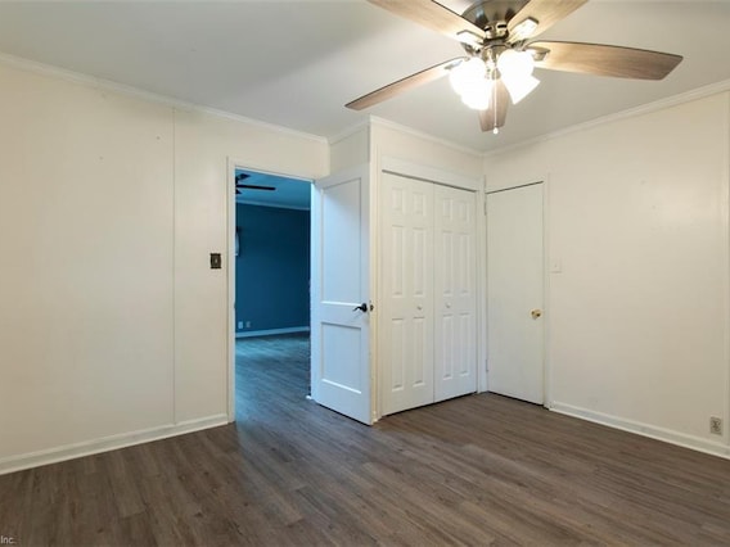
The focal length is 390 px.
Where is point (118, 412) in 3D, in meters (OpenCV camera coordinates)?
(-1.72, 0.98, 2.81)

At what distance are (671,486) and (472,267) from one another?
234cm

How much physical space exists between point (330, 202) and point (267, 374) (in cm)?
242

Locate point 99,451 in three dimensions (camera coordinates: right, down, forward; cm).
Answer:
(-179, 121, 272)

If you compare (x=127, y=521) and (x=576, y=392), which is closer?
(x=127, y=521)

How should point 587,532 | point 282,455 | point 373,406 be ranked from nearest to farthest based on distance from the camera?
1. point 587,532
2. point 282,455
3. point 373,406

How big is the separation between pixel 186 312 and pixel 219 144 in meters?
1.37

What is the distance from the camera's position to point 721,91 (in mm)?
2529

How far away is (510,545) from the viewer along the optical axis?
5.70 feet

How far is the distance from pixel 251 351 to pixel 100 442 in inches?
140

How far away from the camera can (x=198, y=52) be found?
2337mm

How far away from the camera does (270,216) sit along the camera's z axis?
8141mm

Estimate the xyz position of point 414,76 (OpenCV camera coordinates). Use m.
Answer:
(0.24, -0.96, 1.89)

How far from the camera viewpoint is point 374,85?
265cm

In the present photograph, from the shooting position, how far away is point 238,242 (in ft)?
25.2

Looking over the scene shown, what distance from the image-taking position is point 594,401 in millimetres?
3181

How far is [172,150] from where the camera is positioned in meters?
3.02

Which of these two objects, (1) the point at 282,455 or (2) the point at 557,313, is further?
(2) the point at 557,313

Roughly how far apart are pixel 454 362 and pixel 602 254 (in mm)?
1653

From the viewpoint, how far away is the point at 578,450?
2662 mm

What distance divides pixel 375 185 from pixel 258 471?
2.25 m

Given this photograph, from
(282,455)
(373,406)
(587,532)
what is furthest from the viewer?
(373,406)

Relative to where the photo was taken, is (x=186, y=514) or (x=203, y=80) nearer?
(x=186, y=514)
